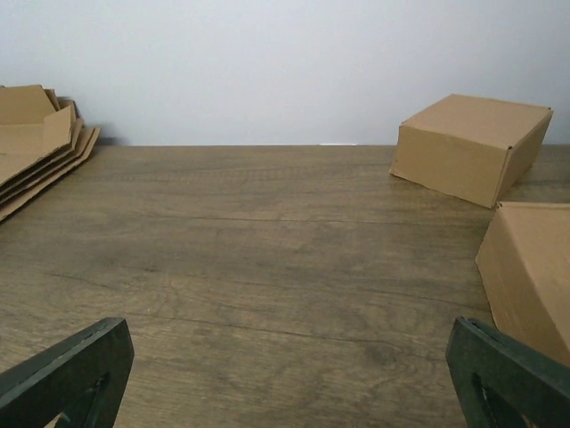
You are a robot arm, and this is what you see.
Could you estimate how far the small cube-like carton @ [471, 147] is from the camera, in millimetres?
301 mm

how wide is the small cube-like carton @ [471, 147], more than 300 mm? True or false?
False

